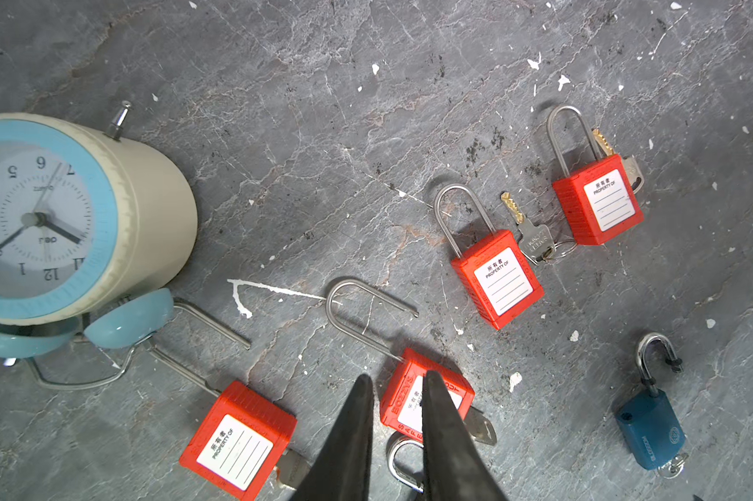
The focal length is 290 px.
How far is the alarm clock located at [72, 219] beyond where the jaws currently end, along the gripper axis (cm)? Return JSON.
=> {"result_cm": 5.2}
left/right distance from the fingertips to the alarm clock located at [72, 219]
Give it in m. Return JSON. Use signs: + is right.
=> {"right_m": -0.137}
